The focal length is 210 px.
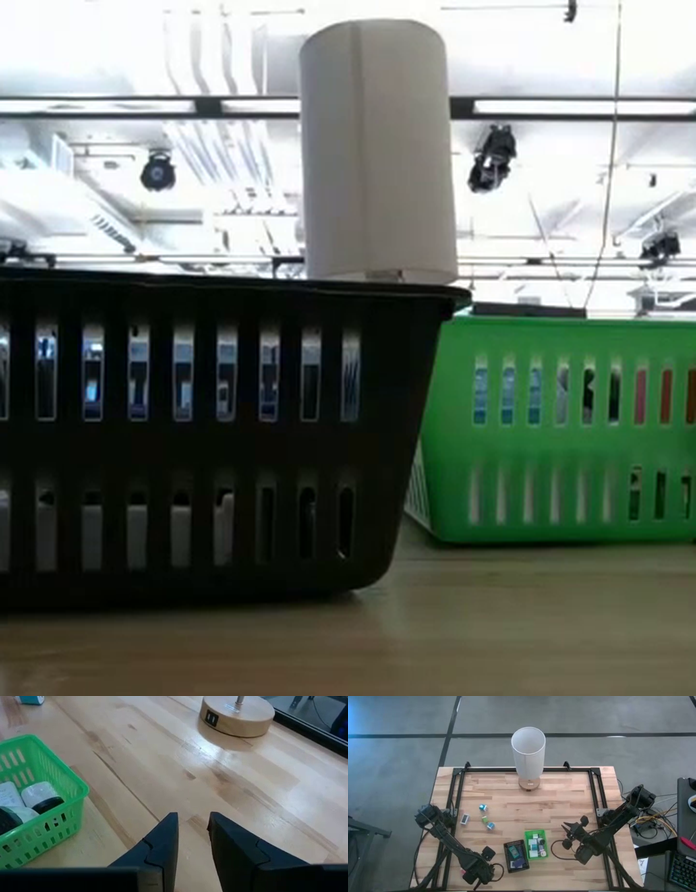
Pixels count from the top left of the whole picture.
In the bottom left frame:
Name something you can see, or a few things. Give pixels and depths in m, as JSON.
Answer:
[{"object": "green tray", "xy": [67, 788], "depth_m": 0.204}]

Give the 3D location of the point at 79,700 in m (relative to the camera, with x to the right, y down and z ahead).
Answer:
(-0.180, -0.179, 0.405)

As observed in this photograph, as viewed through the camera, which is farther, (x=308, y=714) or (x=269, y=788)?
(x=308, y=714)

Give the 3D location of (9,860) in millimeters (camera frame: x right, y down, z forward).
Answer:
(-126, 51, 166)

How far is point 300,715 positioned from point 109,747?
2930 mm

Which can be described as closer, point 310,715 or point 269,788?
point 269,788

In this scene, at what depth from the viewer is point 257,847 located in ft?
0.225

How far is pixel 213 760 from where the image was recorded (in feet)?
1.068

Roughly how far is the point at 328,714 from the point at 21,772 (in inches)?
128.72

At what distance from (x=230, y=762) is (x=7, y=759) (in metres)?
0.278

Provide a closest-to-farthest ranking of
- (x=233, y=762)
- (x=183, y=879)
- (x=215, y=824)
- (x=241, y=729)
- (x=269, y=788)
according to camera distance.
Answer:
(x=215, y=824)
(x=183, y=879)
(x=269, y=788)
(x=233, y=762)
(x=241, y=729)

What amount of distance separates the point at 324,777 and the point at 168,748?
24.9 cm

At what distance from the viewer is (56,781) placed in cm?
21.6

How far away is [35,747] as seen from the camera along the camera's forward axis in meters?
0.223

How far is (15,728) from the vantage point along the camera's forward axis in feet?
1.055

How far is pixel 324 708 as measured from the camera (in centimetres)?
264.8

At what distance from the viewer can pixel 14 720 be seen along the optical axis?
0.333 meters

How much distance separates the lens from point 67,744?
0.310 metres
